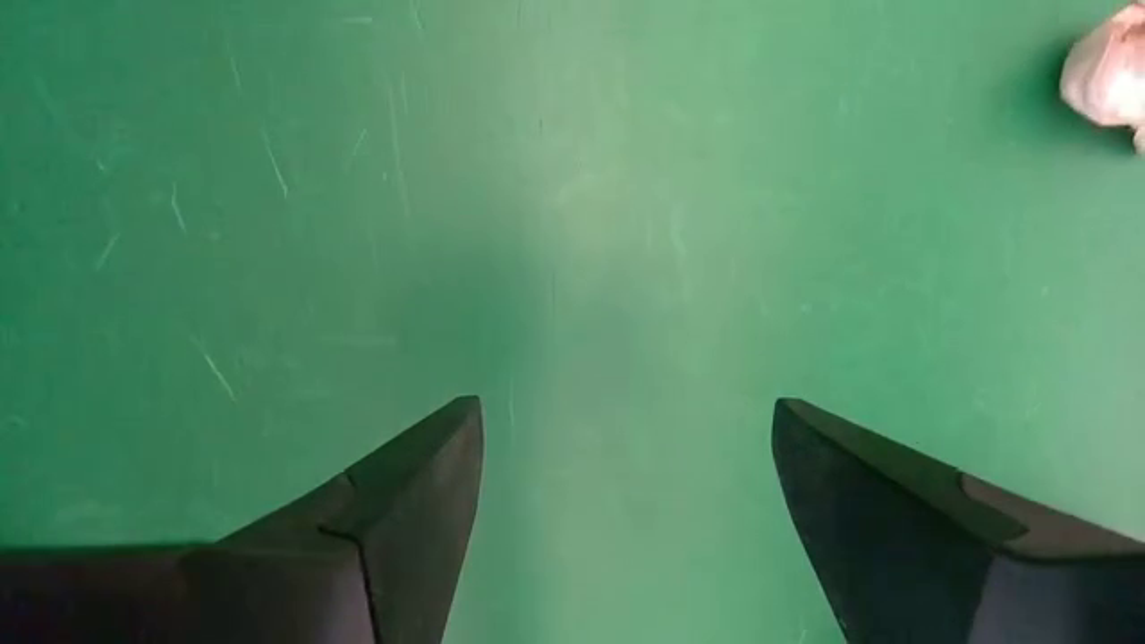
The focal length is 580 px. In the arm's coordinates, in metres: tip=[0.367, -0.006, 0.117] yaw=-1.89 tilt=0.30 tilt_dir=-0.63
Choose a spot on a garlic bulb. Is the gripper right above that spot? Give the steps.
Garlic bulb: pixel (1102, 74)
Where the gripper would land: (570, 349)
Error right in the picture: about 0.201 m
Error up in the picture: about 0.106 m
Picture right, in the arm's axes = (cos(yaw), sin(yaw)) = (cos(-1.89), sin(-1.89)) = (-0.314, -0.949)
Picture up, in the arm's axes = (-sin(yaw), cos(yaw)) = (0.949, -0.314)
Move = error right * picture right + error up * picture up = 0.201 * (-0.314, -0.949) + 0.106 * (0.949, -0.314) = (0.037, -0.224) m
Goal = tip + move = (0.367, -0.006) + (0.037, -0.224) = (0.404, -0.230) m
Length of the move = sqrt(0.037^2 + (-0.224)^2) = 0.227 m
Lined up (within 0.02 m)? 0.227 >= 0.02, so no
